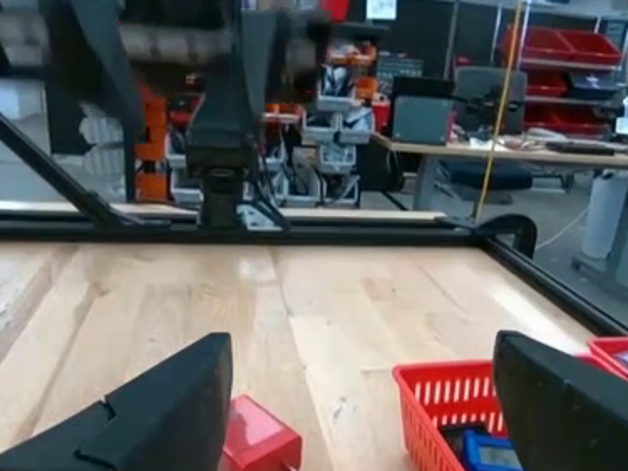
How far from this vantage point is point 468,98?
8.880 ft

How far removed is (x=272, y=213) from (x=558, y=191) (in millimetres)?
4422

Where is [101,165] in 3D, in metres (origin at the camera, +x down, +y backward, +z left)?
(-0.352, -2.731, 1.073)

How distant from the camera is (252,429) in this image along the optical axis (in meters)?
0.320

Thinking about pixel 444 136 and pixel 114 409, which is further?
pixel 444 136

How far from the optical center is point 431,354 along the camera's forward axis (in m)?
0.478

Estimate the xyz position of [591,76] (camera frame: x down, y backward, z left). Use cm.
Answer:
(-113.4, -391.8, -198.8)

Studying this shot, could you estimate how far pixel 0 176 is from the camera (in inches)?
138.91

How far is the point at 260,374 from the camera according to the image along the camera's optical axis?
16.89 inches

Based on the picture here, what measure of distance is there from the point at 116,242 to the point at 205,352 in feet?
2.117

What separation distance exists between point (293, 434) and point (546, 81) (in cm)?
415.6

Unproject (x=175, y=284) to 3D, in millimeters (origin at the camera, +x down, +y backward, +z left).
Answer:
(53, -586, 151)

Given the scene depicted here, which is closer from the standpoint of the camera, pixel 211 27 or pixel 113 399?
pixel 113 399

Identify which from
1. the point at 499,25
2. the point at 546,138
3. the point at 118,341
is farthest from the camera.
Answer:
the point at 499,25

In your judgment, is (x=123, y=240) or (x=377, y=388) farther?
(x=123, y=240)

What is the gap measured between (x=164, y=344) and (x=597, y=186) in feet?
10.115

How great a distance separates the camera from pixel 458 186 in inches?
135.40

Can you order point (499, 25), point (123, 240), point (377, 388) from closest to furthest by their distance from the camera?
point (377, 388), point (123, 240), point (499, 25)

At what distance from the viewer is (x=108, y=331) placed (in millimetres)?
479

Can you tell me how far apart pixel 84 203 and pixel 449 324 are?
0.468 m

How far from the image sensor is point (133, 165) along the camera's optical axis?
8.627ft

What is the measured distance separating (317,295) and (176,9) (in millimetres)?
350

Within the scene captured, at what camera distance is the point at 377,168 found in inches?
135.29
